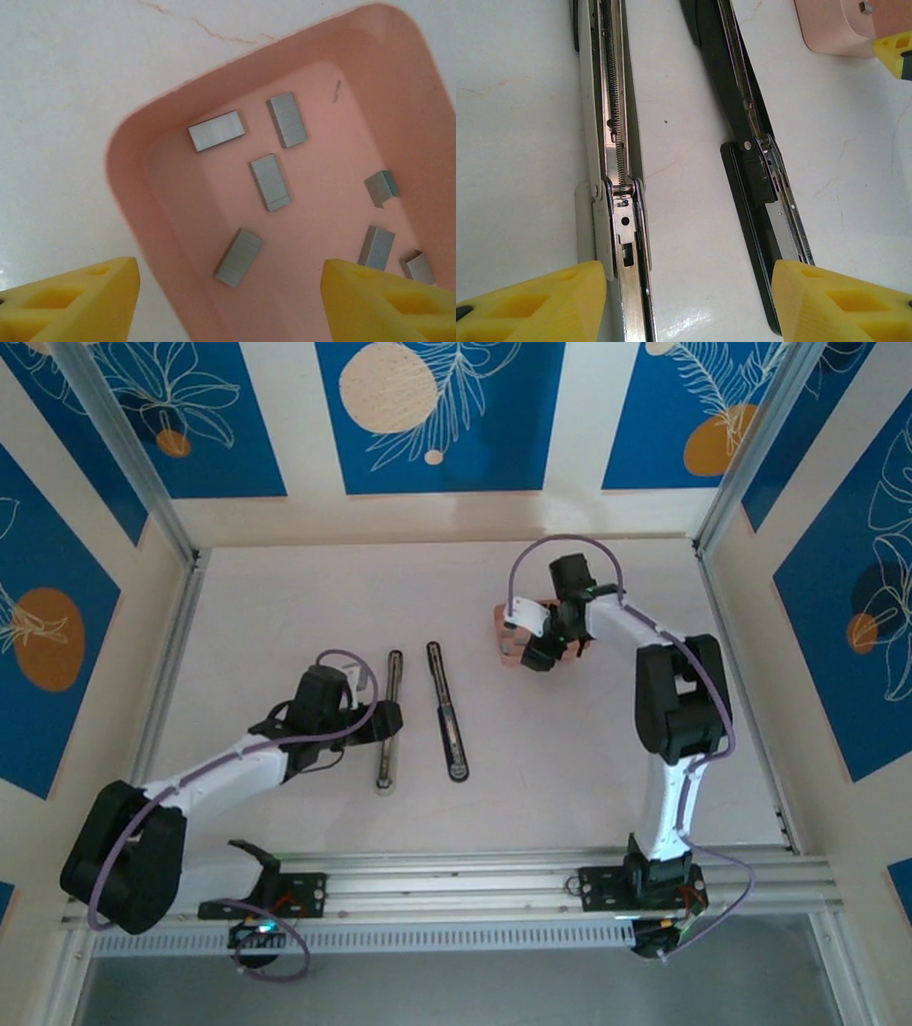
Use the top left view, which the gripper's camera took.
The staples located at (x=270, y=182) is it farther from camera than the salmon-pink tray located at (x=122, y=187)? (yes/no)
Yes.
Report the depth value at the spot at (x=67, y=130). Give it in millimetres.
Around 125 mm.
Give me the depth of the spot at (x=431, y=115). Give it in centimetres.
Around 11.8 cm.
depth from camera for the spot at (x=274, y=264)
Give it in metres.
Around 0.145 m.
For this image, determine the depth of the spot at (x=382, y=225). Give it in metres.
Around 0.157 m.
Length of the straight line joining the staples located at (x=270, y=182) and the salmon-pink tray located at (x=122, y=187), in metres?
Around 0.072 m.
